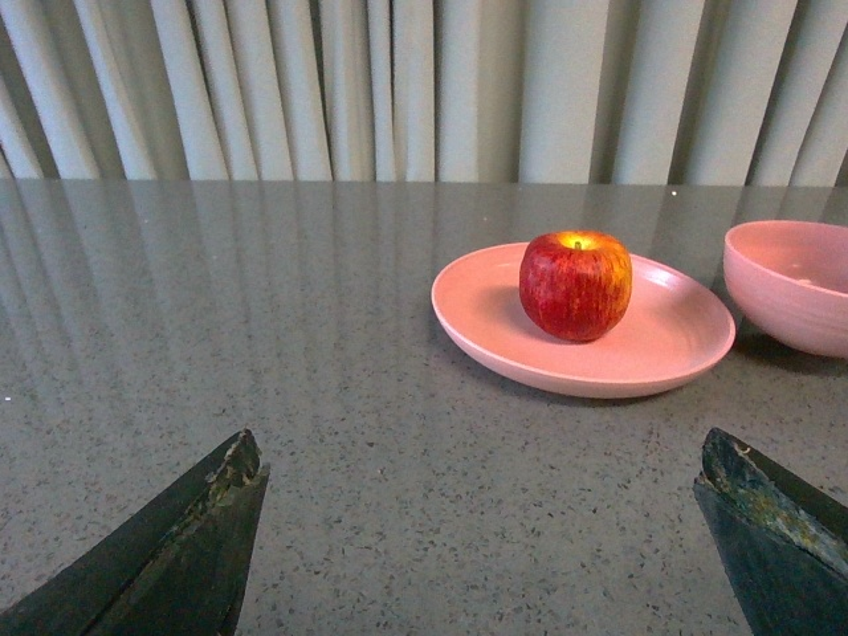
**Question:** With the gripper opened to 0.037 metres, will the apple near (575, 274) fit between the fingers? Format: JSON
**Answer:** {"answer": false}

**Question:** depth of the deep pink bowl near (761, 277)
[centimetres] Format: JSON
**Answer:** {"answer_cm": 30.7}

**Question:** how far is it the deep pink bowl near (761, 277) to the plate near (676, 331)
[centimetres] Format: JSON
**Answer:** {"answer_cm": 6.3}

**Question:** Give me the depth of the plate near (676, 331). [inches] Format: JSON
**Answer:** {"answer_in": 13.9}

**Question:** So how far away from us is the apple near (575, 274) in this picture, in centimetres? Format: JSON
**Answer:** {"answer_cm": 31.1}

